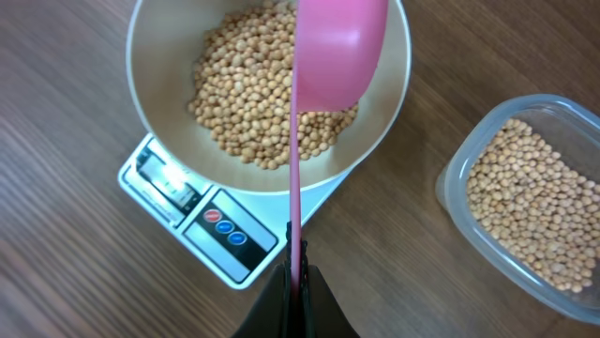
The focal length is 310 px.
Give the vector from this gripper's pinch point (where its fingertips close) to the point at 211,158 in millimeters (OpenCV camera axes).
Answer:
(-59, -42, 116)

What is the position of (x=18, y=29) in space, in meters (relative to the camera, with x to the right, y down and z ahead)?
(-0.264, -0.131, 0.286)

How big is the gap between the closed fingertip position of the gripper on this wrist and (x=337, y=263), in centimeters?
18.9

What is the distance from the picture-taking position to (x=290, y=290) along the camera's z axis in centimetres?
7.4

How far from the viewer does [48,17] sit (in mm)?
286

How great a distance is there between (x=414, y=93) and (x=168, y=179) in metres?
0.233

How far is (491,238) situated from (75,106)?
1.189 feet

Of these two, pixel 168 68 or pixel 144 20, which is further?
pixel 168 68

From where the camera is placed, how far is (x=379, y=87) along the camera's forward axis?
0.682 ft

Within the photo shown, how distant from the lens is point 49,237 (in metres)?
0.279

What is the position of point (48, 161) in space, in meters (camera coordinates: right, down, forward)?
(-0.232, -0.006, 0.281)

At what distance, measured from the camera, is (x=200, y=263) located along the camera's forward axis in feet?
0.903

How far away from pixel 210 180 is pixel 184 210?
0.097 m

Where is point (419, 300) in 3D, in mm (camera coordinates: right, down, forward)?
(110, 119, 272)

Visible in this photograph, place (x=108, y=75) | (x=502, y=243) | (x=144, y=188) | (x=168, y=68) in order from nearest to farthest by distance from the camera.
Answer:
(x=168, y=68), (x=502, y=243), (x=144, y=188), (x=108, y=75)

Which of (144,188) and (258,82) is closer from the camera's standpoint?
(258,82)

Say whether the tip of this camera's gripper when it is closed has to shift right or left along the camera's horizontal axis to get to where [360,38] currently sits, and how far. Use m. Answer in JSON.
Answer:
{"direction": "right", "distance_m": 0.021}

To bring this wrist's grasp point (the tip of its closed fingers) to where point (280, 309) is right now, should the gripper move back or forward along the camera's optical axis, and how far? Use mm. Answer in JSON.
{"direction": "back", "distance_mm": 30}

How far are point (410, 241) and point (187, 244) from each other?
197mm

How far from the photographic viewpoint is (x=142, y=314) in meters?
0.275

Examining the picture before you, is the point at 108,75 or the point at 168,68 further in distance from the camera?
the point at 108,75

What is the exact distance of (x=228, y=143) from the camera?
0.756 feet

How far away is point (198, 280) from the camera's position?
0.901 feet

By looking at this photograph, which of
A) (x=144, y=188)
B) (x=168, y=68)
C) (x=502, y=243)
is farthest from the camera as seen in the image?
(x=144, y=188)

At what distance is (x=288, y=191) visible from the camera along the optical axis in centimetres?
18.2

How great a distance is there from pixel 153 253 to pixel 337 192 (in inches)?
6.96

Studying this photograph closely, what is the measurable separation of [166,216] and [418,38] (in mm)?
279
